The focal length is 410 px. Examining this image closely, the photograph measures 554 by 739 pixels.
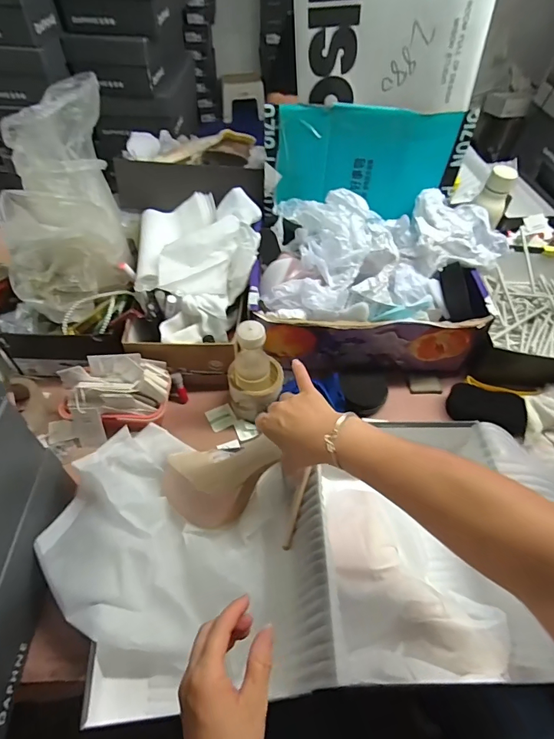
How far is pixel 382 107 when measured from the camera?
66.9 cm

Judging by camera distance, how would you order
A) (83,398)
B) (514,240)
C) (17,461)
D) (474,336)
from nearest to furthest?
(17,461) < (83,398) < (474,336) < (514,240)

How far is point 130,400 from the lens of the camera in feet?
2.08

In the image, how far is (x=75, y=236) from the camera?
2.101 feet

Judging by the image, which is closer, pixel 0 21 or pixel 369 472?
pixel 369 472

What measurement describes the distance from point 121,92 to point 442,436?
2.966 feet

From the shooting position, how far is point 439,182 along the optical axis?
75.7cm

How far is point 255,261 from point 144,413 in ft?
1.05

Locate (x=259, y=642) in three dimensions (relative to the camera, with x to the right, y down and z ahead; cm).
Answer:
(-1.5, 23.7, 35.6)

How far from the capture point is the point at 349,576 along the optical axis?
0.49m

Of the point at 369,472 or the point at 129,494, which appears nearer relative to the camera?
the point at 369,472

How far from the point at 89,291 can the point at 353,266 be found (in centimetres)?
43.8

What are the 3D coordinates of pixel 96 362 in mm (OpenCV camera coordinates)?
(-294, -12, 665)

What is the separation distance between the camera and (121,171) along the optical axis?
804mm

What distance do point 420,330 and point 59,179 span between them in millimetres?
631

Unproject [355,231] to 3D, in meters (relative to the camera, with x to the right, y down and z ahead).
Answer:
(0.131, -0.230, 0.683)

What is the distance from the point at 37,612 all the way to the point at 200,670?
0.31 meters

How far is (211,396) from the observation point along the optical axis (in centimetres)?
72.4

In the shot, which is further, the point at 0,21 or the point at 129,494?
the point at 0,21

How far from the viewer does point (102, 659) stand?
1.545 feet

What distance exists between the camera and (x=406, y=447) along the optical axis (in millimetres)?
364

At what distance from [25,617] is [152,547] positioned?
0.17 m

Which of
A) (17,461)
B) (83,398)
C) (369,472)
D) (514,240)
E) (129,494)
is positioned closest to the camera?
(369,472)
